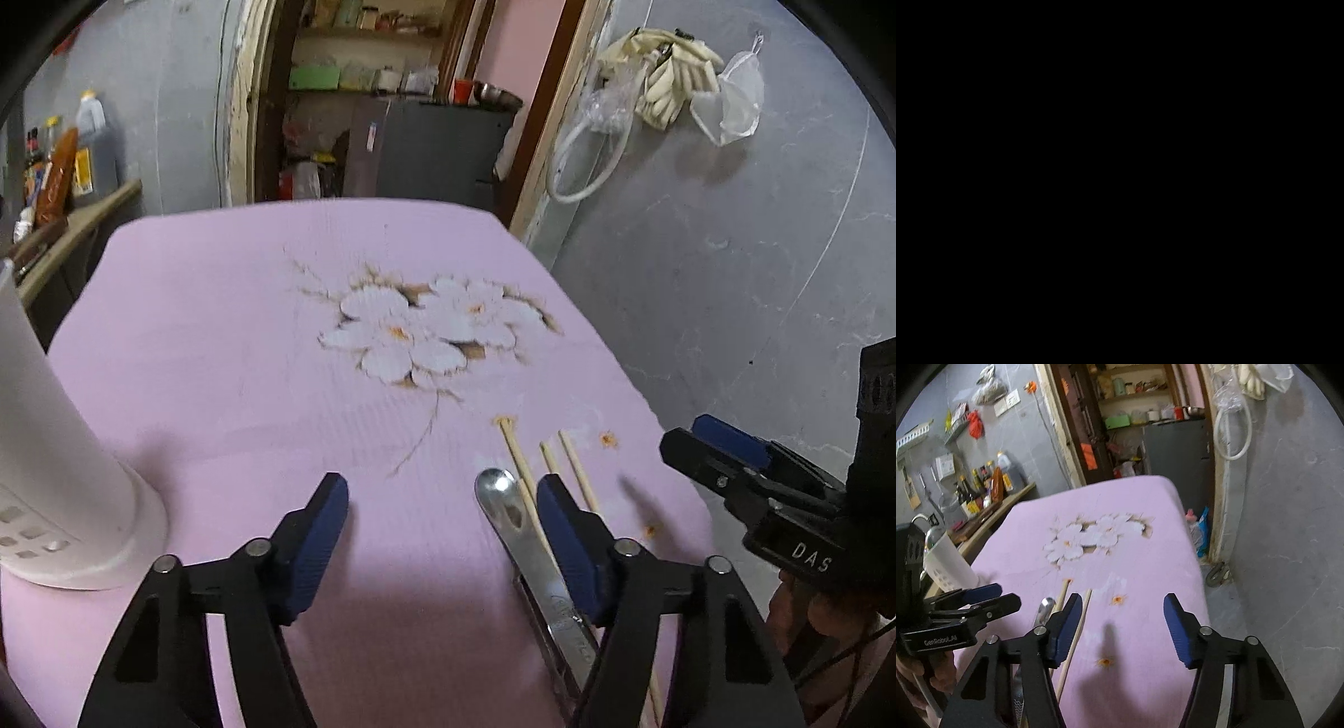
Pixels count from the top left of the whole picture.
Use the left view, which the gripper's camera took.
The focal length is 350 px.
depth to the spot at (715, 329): 49.6 cm
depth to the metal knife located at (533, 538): 14.7 cm
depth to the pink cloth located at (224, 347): 18.5 cm
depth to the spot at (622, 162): 60.6 cm
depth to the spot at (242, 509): 12.9 cm
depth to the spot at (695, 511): 17.5 cm
